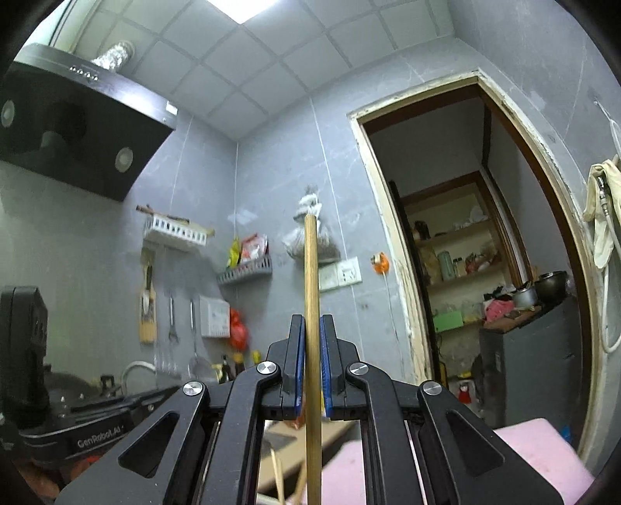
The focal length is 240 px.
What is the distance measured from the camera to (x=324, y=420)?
2.168 feet

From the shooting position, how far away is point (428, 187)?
1866 millimetres

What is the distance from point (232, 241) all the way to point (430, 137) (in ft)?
5.507

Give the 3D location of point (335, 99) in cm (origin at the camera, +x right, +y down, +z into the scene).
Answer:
(14.6, -84.5, 105.4)

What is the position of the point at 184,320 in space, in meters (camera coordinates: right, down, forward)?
(-0.491, 0.243, 0.843)

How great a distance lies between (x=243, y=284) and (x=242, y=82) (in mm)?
1111

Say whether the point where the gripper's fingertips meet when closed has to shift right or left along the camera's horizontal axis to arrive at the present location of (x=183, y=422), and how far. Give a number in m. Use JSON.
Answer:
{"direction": "left", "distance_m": 0.036}

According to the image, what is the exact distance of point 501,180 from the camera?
1290 mm

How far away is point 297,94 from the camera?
117.6 centimetres

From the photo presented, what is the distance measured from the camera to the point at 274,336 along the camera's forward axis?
0.950 meters

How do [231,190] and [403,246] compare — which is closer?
[403,246]

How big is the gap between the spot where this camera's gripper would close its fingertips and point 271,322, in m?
0.888

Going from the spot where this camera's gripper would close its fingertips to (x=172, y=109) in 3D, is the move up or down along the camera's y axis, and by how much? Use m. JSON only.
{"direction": "up", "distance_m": 0.494}

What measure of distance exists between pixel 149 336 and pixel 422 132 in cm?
209.4

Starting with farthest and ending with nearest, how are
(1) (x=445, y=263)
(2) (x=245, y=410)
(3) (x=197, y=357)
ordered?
(1) (x=445, y=263)
(3) (x=197, y=357)
(2) (x=245, y=410)

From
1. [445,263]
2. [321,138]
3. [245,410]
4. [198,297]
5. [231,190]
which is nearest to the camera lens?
[245,410]

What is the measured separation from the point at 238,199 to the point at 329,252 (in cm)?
71.4

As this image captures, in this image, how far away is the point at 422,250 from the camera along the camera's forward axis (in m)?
1.905

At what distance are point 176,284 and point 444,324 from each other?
1.773 m

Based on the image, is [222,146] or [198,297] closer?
[198,297]

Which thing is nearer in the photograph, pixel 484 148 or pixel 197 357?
pixel 197 357

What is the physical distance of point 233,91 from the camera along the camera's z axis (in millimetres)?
1074

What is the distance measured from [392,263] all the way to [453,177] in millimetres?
1589

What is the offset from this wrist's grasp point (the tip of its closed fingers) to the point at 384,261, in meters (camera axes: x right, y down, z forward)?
(0.252, -0.030, 0.633)

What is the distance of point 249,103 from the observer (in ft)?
3.892

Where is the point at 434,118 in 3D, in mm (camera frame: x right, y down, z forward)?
(918, -1025, 1332)

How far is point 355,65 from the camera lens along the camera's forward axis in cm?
99.2
